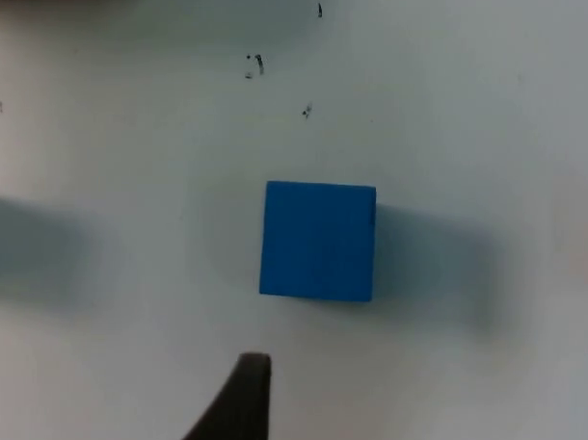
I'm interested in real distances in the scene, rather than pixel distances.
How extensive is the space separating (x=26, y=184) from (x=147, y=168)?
69mm

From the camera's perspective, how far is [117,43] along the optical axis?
33.3 centimetres

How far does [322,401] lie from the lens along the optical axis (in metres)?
0.295

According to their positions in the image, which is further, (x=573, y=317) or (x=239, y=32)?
(x=239, y=32)

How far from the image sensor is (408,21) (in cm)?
31.7

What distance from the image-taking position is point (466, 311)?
29.4 centimetres

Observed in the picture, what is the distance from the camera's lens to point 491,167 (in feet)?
0.992

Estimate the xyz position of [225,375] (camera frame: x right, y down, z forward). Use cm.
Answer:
(-3.6, 8.0, 30.2)

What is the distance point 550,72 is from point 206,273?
205mm

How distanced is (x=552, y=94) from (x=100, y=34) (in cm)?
24.5

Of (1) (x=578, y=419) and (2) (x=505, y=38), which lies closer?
(1) (x=578, y=419)

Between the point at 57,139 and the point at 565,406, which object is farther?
the point at 57,139

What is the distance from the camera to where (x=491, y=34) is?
0.312 meters

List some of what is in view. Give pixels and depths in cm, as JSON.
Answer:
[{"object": "blue cube", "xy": [318, 242], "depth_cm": 25.6}]

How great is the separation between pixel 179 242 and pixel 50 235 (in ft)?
0.237

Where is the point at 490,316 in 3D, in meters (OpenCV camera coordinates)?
(0.097, 0.048, 0.292)

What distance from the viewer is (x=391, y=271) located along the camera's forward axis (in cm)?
30.0

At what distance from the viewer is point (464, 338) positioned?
0.959 feet
